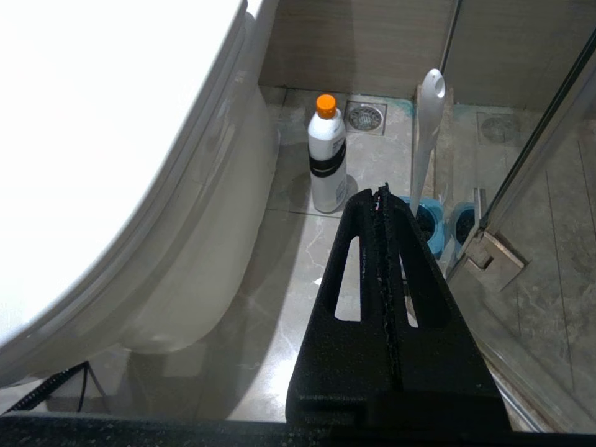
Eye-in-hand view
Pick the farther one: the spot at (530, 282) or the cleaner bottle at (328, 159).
The cleaner bottle at (328, 159) sits farther back.

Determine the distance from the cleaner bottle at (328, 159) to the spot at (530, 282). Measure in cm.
They're about 38.6 cm apart.

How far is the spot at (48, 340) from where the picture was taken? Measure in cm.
Maybe 33.0 cm.

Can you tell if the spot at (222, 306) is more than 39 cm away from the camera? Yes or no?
yes

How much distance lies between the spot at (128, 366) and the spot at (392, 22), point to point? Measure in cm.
Just about 83.3 cm.

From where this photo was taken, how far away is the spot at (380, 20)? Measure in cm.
Its depth is about 80.5 cm.

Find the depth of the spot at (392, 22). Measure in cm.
It's roughly 80.3 cm from the lens.

